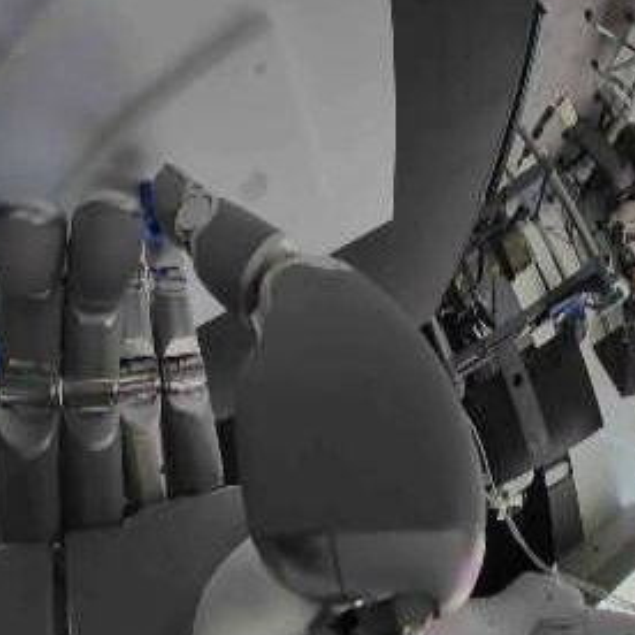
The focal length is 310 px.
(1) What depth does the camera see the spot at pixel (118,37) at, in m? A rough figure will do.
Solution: Its depth is about 0.07 metres.
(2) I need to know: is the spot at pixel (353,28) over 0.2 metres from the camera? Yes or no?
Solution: no
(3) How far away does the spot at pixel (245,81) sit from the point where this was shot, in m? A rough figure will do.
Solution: It's 0.10 metres away.
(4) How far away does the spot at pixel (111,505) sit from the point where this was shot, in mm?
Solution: I'd estimate 68 millimetres.
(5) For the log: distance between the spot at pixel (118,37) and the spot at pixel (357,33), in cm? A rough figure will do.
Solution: About 9 centimetres.
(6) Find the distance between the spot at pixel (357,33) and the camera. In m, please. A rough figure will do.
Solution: Around 0.11 metres.
